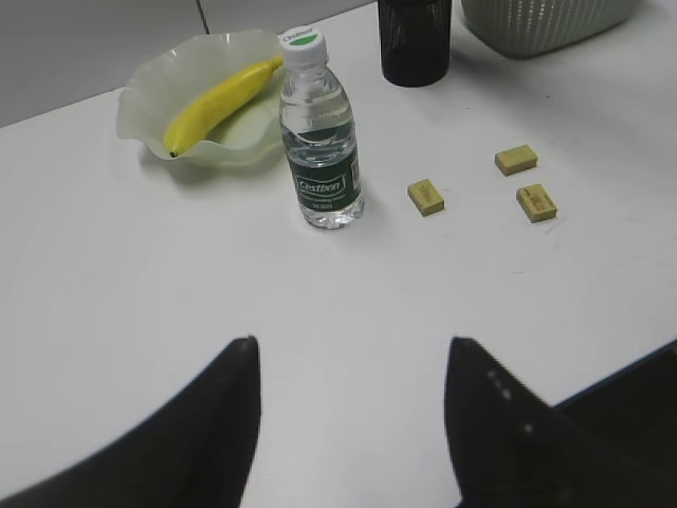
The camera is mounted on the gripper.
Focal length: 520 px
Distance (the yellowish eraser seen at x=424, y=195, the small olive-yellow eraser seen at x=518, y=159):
9.6cm
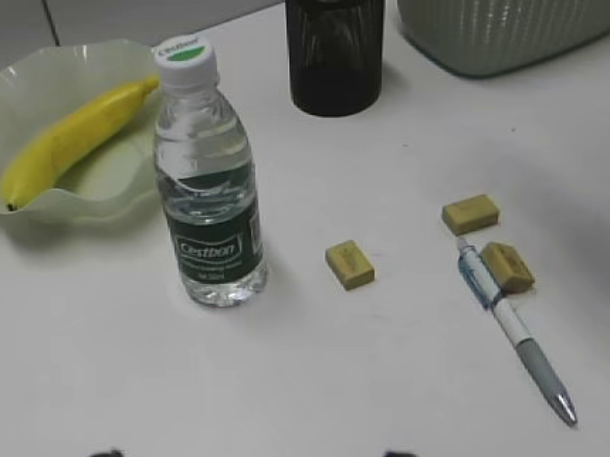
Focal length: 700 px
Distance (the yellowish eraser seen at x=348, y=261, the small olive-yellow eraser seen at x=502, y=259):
9.6cm
